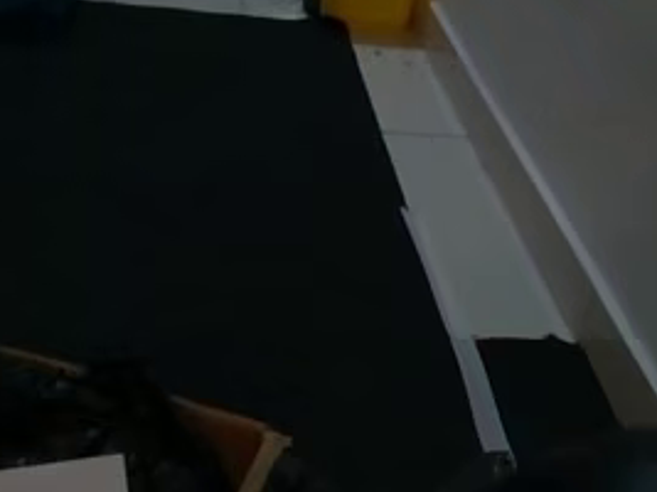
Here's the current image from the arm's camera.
[INFO] real distance the point at [146, 421] to the point at [505, 397]: 18.0 inches.
[INFO] sensor-to-point at [633, 367] distance: 40.2 inches.
[INFO] the point at [426, 382] vs the point at [485, 185] closest: The point at [426, 382].
[INFO] camera range to the point at [495, 404]: 41.3 inches.
[INFO] the point at [505, 397] observed depth: 41.8 inches.
